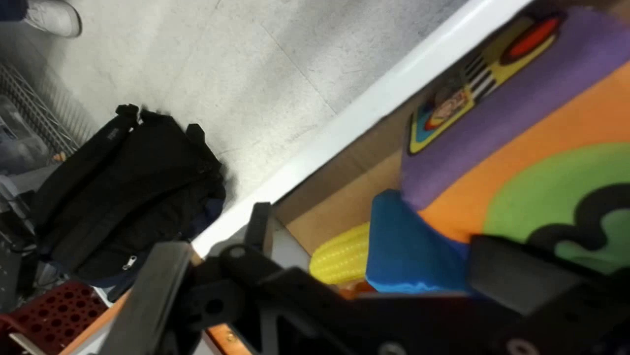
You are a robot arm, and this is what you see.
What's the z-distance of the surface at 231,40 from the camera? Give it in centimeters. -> 82 cm.
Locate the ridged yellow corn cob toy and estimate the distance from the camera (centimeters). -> 340,254, 23 cm
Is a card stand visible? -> Nope.
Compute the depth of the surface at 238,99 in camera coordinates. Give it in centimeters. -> 88 cm.
